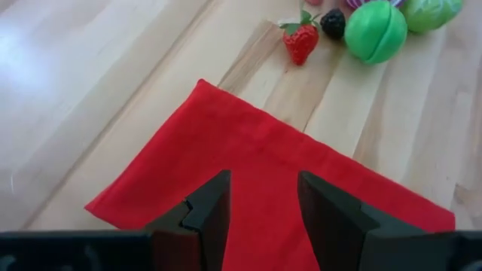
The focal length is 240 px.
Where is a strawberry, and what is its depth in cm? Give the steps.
Location: (300, 35)
Endpoints: (284, 32), (317, 42)
Size in pixels = sqrt((317 - 284)**2 + (42 - 32)**2) = 34 px
Real size ~ 3.3 cm
Distance = focal length * real size / size in pixels = 240 * 3.3 / 34 = 23.3 cm
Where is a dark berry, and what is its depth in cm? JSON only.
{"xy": [334, 22], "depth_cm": 24.8}
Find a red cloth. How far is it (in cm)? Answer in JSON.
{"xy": [218, 135], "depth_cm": 19.8}
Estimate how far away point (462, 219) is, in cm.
21.1
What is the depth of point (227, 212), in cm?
9.1
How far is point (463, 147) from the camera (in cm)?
23.5
